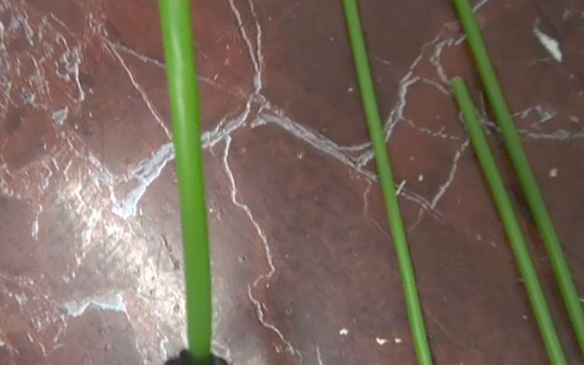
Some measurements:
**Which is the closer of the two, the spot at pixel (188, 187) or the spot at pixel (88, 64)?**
The spot at pixel (188, 187)

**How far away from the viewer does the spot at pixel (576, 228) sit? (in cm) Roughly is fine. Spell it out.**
Twenty-two centimetres

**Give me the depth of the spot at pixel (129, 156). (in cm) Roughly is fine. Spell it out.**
Twenty-one centimetres

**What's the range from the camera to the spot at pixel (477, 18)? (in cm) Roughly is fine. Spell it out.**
Twenty-one centimetres

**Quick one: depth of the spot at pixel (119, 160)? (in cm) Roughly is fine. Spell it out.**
Twenty-one centimetres

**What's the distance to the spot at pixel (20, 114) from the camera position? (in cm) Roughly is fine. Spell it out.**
Twenty-one centimetres

